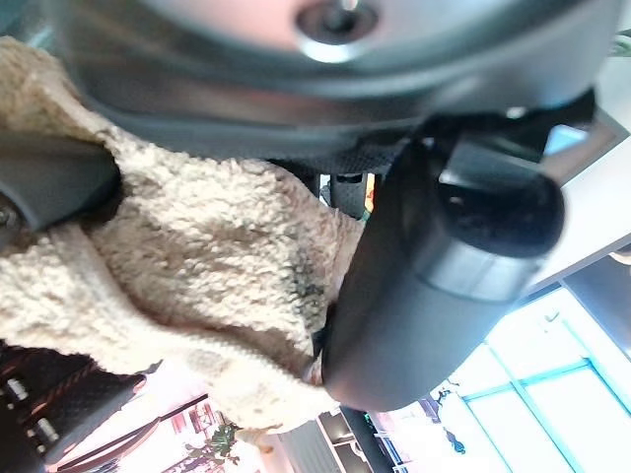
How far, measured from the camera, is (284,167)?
0.252 ft

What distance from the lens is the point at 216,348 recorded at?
0.08 m

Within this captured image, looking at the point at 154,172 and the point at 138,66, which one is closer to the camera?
the point at 138,66

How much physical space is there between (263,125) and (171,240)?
40 millimetres

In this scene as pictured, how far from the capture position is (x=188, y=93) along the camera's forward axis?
5.7cm

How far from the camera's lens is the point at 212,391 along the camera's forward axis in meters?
0.09

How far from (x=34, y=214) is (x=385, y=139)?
0.258 feet

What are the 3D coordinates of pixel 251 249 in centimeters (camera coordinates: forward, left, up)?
(7.6, 2.0, 0.0)

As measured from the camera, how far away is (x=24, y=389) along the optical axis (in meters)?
0.11

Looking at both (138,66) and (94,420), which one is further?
(94,420)

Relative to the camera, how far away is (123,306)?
0.248 feet

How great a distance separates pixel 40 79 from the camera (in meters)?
0.07

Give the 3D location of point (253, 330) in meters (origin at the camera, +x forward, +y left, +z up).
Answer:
(0.080, 0.020, -0.022)

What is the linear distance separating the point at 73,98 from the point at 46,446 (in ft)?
0.43

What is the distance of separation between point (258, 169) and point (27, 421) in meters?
0.13

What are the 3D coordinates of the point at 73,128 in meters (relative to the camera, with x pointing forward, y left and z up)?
(0.071, 0.061, 0.029)

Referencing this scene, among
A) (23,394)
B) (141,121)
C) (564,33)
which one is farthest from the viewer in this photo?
(23,394)

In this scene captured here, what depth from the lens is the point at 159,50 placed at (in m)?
0.05

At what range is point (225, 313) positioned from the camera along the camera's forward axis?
0.255 ft

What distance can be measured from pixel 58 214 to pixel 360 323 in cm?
7.6

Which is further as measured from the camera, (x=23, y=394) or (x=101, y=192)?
(x=23, y=394)

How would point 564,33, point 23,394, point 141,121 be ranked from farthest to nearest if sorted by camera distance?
point 23,394
point 141,121
point 564,33
